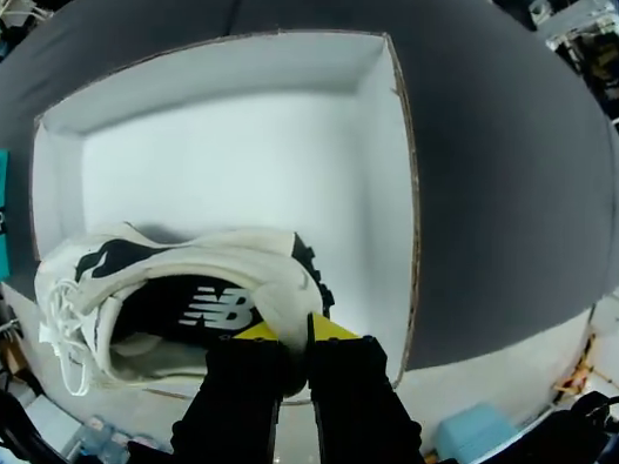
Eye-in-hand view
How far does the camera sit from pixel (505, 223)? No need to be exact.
274 millimeters
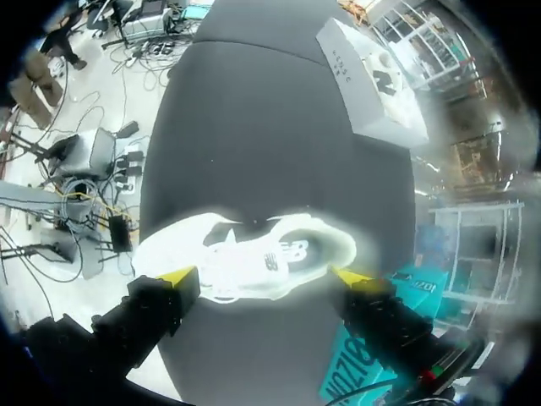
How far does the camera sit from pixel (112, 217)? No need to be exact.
693 millimeters
